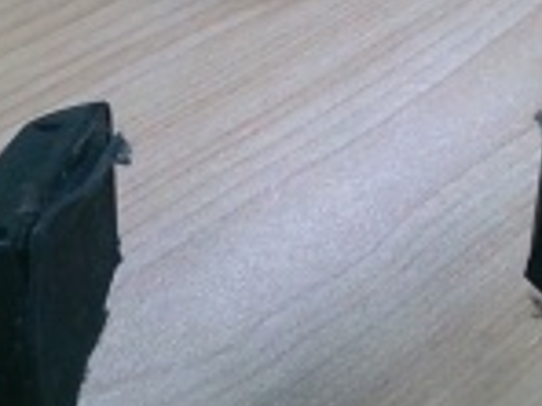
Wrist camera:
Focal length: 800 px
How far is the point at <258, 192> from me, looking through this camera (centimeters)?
roughly 15.7 cm

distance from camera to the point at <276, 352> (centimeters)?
roughly 13.9 cm

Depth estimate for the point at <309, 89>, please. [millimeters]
roughly 171 mm

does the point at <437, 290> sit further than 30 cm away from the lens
no

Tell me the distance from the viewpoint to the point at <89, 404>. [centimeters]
roughly 13.4 cm

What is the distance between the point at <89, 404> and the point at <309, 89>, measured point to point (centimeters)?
roughly 7.9 cm

